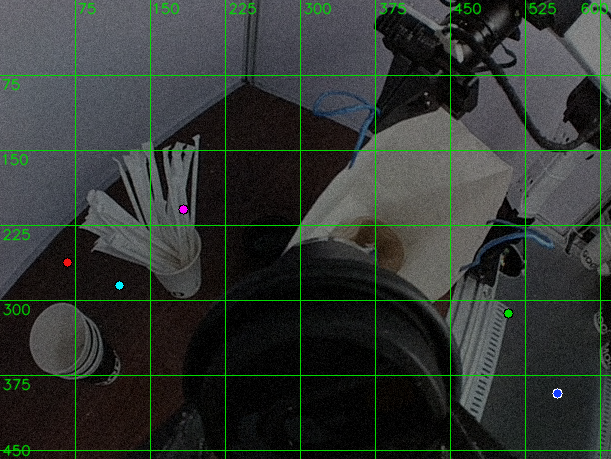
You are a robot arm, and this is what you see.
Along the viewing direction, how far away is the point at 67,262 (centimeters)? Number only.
51.4
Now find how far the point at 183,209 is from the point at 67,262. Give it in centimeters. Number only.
29.5
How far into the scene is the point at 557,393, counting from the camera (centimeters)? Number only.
47.8
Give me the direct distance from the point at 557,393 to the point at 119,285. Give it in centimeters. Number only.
84.2
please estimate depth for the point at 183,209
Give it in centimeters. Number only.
43.9
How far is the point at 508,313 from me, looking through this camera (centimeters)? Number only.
57.4
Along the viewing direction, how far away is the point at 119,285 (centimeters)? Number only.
51.1
